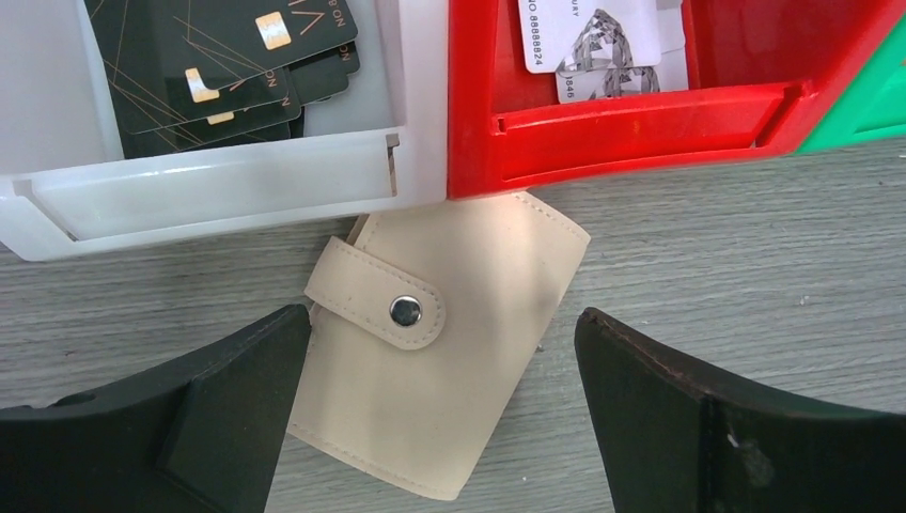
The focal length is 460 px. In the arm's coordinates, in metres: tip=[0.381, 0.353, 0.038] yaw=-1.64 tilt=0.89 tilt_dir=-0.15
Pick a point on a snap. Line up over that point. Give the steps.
Snap: pixel (404, 311)
Spot straight below the gripper: (437, 318)
Offset right in the picture ≈ -0.011 m
Offset up in the picture ≈ 0.003 m
Picture right, in the arm's axes = (cos(yaw), sin(yaw)) = (cos(-1.64), sin(-1.64)) = (-0.069, -0.998)
Picture up, in the arm's axes = (-sin(yaw), cos(yaw)) = (0.998, -0.069)
Move = offset right × picture right + offset up × picture up = -0.011 × (-0.069, -0.998) + 0.003 × (0.998, -0.069) = (0.004, 0.011) m
Target = tip + move = (0.381, 0.353) + (0.004, 0.011) = (0.385, 0.364) m
Length of the move = √(0.004² + 0.011²) = 0.012 m
Lined up to begin with (within 0.02 m)? 0.012 < 0.02, so yes
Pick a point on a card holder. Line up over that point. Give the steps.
Card holder: pixel (427, 363)
Spot straight below the gripper: (437, 318)
Offset right in the picture ≈ -0.003 m
Offset up in the picture ≈ -0.014 m
Picture right, in the arm's axes = (cos(yaw), sin(yaw)) = (cos(-1.64), sin(-1.64)) = (-0.069, -0.998)
Picture up, in the arm's axes = (-sin(yaw), cos(yaw)) = (0.998, -0.069)
Move = offset right × picture right + offset up × picture up = -0.003 × (-0.069, -0.998) + (-0.014) × (0.998, -0.069) = (-0.014, 0.004) m
Target = tip + move = (0.381, 0.353) + (-0.014, 0.004) = (0.367, 0.357) m
Length of the move = √((-0.014)² + 0.004²) = 0.015 m
Lined up to begin with (within 0.02 m)? 0.015 < 0.02, so yes
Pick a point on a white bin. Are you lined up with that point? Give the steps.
White bin: pixel (214, 182)
Spot straight below the gripper: (437, 318)
Offset right in the picture ≈ -0.061 m
Offset up in the picture ≈ 0.039 m
Picture right, in the arm's axes = (cos(yaw), sin(yaw)) = (cos(-1.64), sin(-1.64)) = (-0.069, -0.998)
Picture up, in the arm's axes = (-sin(yaw), cos(yaw)) = (0.998, -0.069)
Move = offset right × picture right + offset up × picture up = -0.061 × (-0.069, -0.998) + 0.039 × (0.998, -0.069) = (0.043, 0.058) m
Target = tip + move = (0.381, 0.353) + (0.043, 0.058) = (0.424, 0.411) m
Length of the move = √(0.043² + 0.058²) = 0.072 m
Lined up (within 0.02 m)? 0.072 ≥ 0.02, so no
